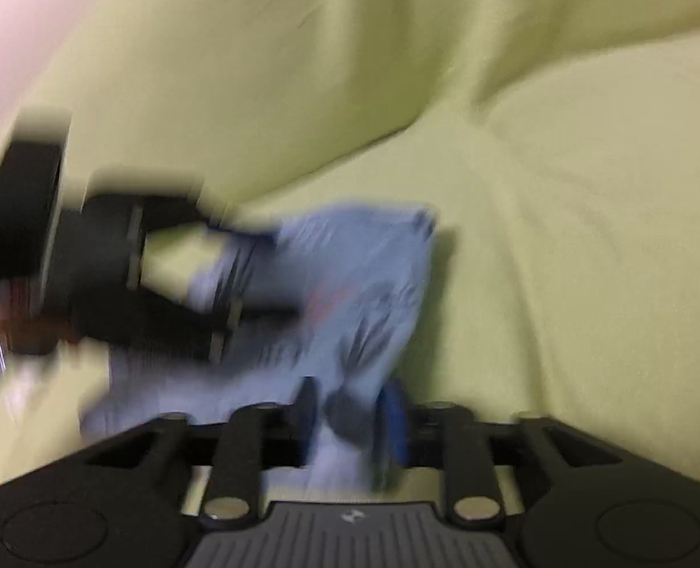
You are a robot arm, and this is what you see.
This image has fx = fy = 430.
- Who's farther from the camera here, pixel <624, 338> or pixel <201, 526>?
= pixel <624, 338>
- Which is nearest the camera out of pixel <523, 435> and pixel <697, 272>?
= pixel <523, 435>
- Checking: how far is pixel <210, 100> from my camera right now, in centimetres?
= 44.7
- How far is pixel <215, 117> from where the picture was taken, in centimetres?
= 45.8
